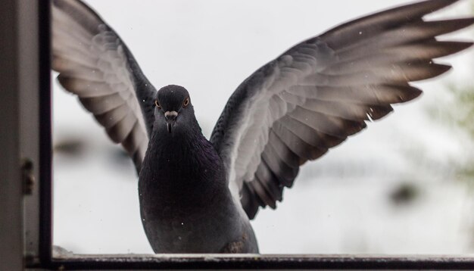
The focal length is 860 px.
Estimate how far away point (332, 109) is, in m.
1.113
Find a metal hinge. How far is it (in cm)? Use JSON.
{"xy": [28, 176], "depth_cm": 84.2}
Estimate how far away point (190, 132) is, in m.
1.156
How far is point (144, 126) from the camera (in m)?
1.176
